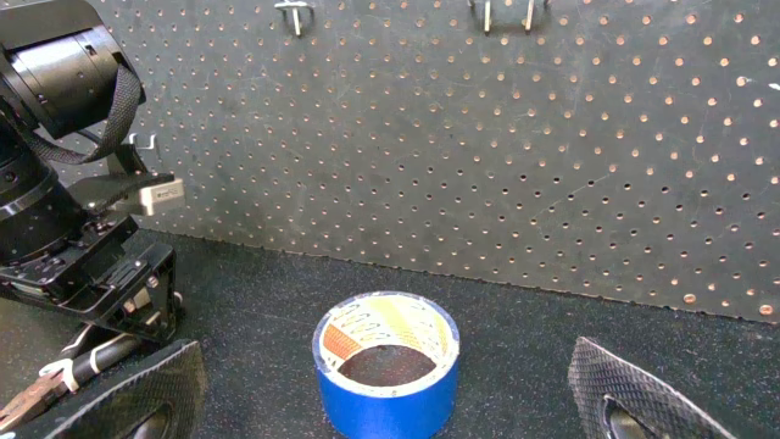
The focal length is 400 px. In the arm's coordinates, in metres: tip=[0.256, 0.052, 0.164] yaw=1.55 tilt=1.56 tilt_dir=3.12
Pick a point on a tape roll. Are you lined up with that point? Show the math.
Tape roll: pixel (388, 367)
Going straight down, the gripper lands: below the image
Offset right in the image ≈ -0.005 m
Offset up in the image ≈ 0.136 m
Image right, in the arm's axes = (cos(yaw), sin(yaw)) = (cos(1.55), sin(1.55)) = (0.021, 1.000)
Image up, in the arm's axes = (-sin(yaw), cos(yaw)) = (-1.000, 0.021)
Move = offset right × image right + offset up × image up = -0.005 × (0.021, 1.000) + 0.136 × (-1.000, 0.021) = (-0.136, -0.002) m
Target = tip + move = (0.256, 0.052) + (-0.136, -0.002) = (0.120, 0.050) m
Distance to move = √((-0.136)² + (-0.002)²) = 0.136 m
Lined up (within 0.02 m)? 0.136 ≥ 0.02, so no
